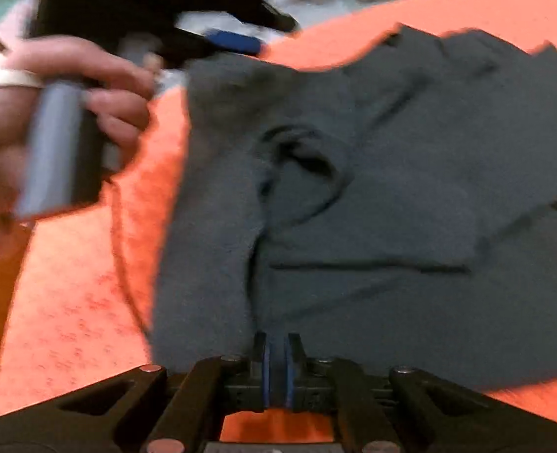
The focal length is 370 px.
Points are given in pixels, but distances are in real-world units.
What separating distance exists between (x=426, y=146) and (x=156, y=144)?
311mm

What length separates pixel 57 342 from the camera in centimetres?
31.4

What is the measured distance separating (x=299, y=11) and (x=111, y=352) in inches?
19.72

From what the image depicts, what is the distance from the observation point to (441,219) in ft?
0.671

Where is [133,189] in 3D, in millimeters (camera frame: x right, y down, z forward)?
(-161, -43, 389)

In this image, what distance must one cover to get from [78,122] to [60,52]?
3.7 centimetres

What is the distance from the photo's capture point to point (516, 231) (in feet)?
0.581

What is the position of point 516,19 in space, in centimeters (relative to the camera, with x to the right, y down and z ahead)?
(25.5, -23.0, 28.9)

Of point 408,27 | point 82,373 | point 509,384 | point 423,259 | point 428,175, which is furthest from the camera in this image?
point 408,27

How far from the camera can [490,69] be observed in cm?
24.4

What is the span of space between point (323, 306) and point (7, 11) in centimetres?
53.4

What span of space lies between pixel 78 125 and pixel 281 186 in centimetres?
14.8

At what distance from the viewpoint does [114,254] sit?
341 mm

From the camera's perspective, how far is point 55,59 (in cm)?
13.7

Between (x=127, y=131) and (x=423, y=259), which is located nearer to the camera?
(x=127, y=131)

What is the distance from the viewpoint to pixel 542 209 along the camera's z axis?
174 millimetres

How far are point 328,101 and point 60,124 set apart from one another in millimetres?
217

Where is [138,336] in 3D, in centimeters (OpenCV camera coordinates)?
(-11.3, 8.7, 27.1)

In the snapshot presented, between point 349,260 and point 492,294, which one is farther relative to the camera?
point 349,260

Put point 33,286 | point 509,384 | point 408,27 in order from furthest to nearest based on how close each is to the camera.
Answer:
point 33,286
point 408,27
point 509,384

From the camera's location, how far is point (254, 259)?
0.771 feet

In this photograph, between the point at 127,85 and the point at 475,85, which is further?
the point at 475,85

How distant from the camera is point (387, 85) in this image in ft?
0.909
